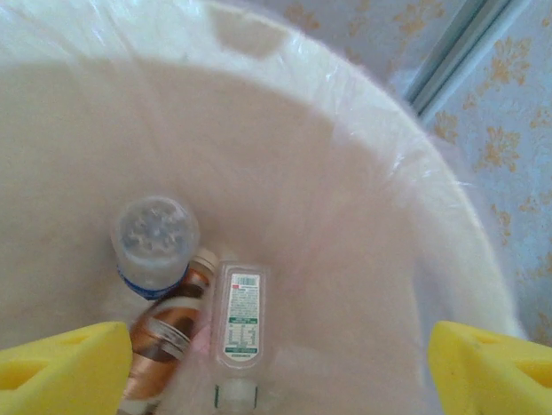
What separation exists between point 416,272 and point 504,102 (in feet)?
1.064

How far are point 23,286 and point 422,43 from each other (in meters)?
0.459

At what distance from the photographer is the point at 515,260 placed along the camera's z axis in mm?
408

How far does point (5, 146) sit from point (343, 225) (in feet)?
0.580

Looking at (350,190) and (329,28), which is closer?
(350,190)

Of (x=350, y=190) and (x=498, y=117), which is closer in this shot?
(x=350, y=190)

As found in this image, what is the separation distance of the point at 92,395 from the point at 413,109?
1.695ft

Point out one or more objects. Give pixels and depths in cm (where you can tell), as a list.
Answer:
- bin (346,174): 16.5 cm
- blue-labelled bottle (153,242)

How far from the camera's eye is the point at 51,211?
0.221m

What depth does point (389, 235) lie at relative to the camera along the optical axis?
0.164 metres

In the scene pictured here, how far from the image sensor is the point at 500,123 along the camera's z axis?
1.273ft

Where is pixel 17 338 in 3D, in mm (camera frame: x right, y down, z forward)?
(-173, 87, 231)

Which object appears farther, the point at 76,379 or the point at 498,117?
the point at 498,117

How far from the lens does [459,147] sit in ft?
1.502

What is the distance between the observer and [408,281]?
0.163 metres

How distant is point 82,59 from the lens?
0.517 ft

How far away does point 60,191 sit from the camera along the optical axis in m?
0.215

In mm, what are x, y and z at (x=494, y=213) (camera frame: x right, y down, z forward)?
(270, 8, 423)
